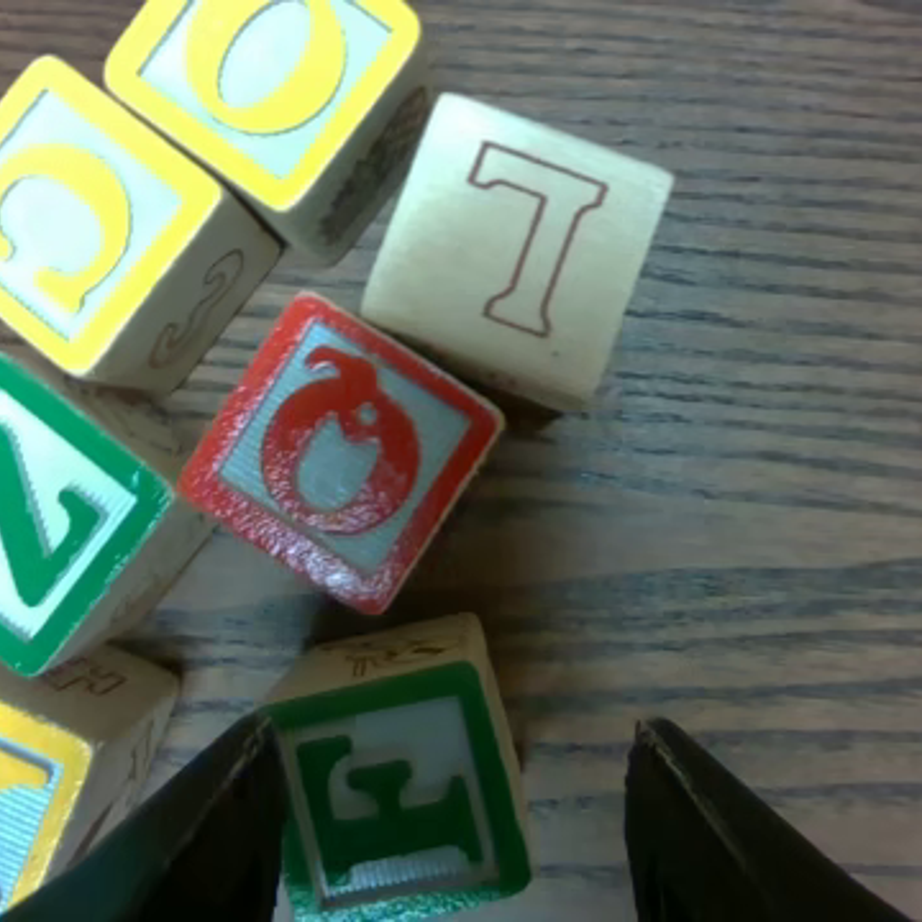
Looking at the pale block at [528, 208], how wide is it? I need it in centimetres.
about 3.0 cm
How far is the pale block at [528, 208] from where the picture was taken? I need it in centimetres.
about 9.8 cm
